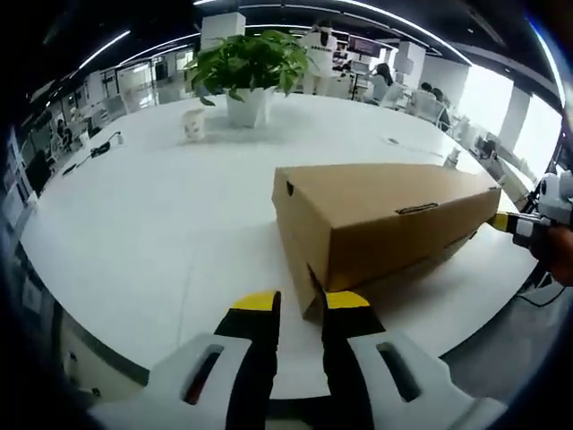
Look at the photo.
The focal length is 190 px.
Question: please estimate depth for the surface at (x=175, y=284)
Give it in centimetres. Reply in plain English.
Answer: I'd say 19.1 cm.

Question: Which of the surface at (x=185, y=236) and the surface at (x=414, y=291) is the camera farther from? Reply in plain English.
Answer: Probably the surface at (x=185, y=236).

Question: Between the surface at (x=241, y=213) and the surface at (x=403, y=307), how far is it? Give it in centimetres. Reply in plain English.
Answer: Just about 27.0 cm.

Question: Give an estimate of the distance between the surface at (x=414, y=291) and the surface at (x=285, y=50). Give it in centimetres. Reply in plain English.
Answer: Approximately 63.0 cm.

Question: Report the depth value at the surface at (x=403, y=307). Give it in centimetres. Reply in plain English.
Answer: Somewhere near 19.1 cm.

